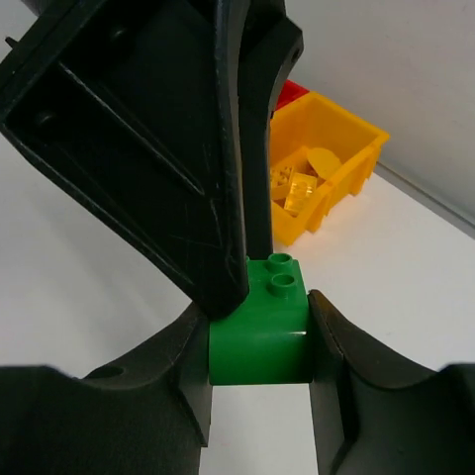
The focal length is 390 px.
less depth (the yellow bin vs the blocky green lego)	the blocky green lego
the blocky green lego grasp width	26 millimetres
